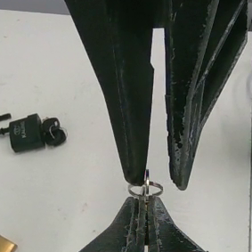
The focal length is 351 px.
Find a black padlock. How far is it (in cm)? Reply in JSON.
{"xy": [28, 134], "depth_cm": 54.0}
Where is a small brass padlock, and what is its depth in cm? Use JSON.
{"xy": [0, 248], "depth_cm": 46.9}
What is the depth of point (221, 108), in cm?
59.0
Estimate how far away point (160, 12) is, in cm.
15.5
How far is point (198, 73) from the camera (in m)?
0.120
